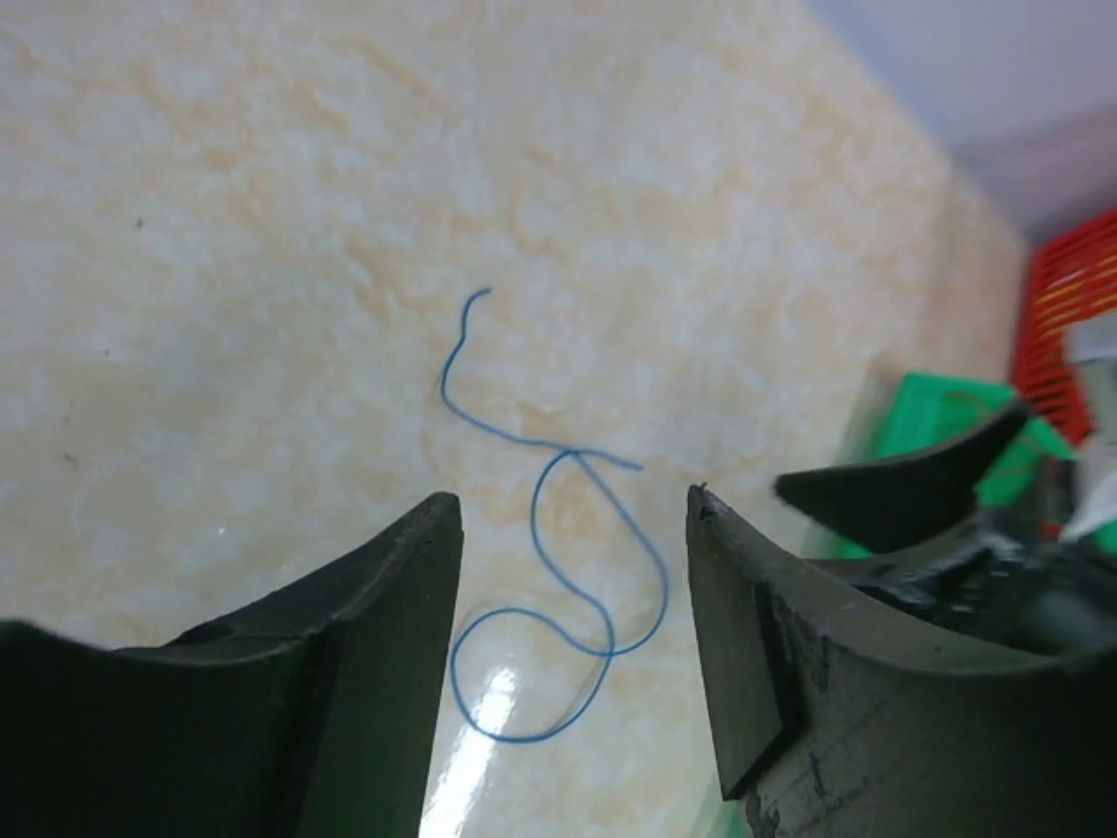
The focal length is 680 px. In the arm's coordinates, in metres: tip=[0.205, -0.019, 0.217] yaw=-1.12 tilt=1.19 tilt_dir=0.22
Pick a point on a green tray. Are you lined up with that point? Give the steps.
Green tray: pixel (936, 409)
Going straight down, the gripper lands at: (362, 556)
Error right in the image ≈ 0.378 m
Error up in the image ≈ 0.111 m
Image right, in the arm's axes = (cos(yaw), sin(yaw)) = (cos(-1.12), sin(-1.12)) = (0.436, -0.900)
Image up, in the arm's axes = (-sin(yaw), cos(yaw)) = (0.900, 0.436)
Move = error right × image right + error up × image up = 0.378 × (0.436, -0.900) + 0.111 × (0.900, 0.436) = (0.265, -0.292) m
New position = tip + move = (0.205, -0.019) + (0.265, -0.292) = (0.470, -0.311) m
Distance to move = √(0.265² + (-0.292)²) = 0.394 m
Lined up (within 0.02 m)? 0.394 ≥ 0.02, so no
